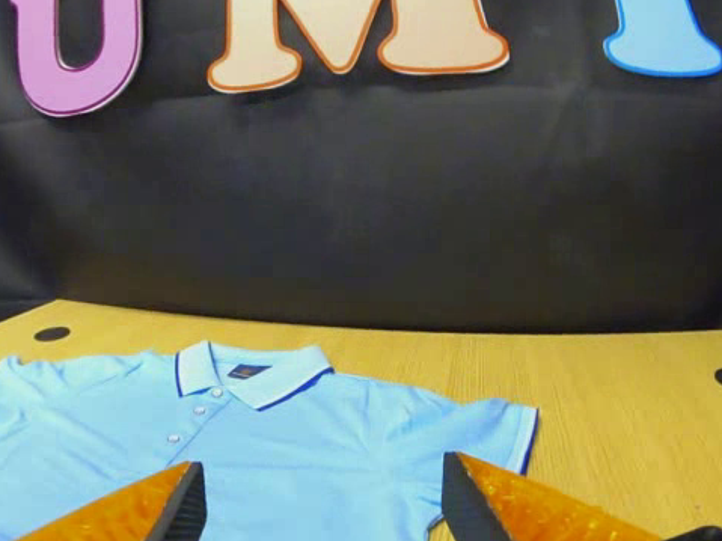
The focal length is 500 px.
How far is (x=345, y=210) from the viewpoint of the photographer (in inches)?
22.47

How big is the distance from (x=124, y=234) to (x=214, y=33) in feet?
1.091

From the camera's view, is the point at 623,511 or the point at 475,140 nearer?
the point at 623,511

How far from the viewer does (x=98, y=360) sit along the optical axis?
0.483m

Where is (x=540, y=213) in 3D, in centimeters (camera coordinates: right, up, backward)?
(21.1, 7.4, -53.6)

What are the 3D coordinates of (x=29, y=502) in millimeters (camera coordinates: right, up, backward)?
(-227, -190, -243)

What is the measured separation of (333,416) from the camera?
0.402 meters

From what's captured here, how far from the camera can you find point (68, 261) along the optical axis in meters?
0.646

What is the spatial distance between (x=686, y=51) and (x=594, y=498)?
1.879 feet

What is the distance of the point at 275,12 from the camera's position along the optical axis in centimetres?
50.7

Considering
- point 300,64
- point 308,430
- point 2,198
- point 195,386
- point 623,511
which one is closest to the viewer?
point 623,511

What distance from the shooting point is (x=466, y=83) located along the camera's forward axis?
50.8 centimetres

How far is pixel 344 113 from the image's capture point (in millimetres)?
535

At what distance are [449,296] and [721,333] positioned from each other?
0.373m

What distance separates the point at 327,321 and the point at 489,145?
322 millimetres

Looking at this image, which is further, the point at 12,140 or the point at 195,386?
the point at 12,140

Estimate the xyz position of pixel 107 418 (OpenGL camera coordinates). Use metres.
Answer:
(-0.226, -0.155, -0.377)

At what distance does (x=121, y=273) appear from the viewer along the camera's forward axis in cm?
64.1

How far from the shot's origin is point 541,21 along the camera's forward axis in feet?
1.560

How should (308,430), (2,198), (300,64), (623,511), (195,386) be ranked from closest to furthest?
(623,511)
(308,430)
(195,386)
(300,64)
(2,198)

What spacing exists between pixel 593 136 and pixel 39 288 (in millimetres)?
848

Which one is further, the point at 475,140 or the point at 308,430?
the point at 475,140

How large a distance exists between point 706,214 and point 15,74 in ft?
3.306
